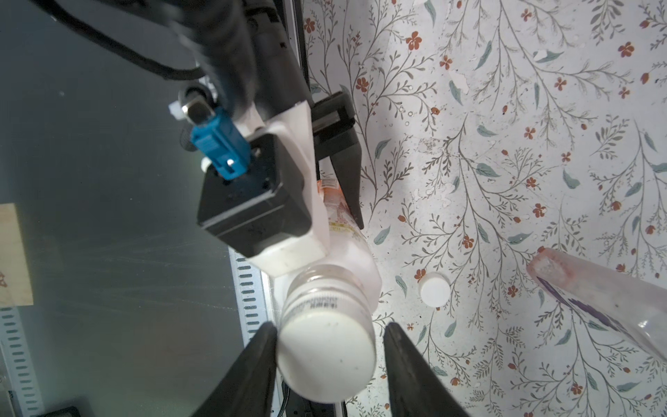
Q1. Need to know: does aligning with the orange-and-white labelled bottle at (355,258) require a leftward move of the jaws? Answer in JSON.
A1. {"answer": false}

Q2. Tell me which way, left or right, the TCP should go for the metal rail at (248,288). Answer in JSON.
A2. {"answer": "left"}

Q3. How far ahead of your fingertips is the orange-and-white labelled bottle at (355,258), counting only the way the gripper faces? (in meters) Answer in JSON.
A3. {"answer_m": 0.029}

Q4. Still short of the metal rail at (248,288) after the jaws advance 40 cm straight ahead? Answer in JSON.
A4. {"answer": false}

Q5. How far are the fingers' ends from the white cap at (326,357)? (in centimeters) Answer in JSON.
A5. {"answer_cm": 1.0}

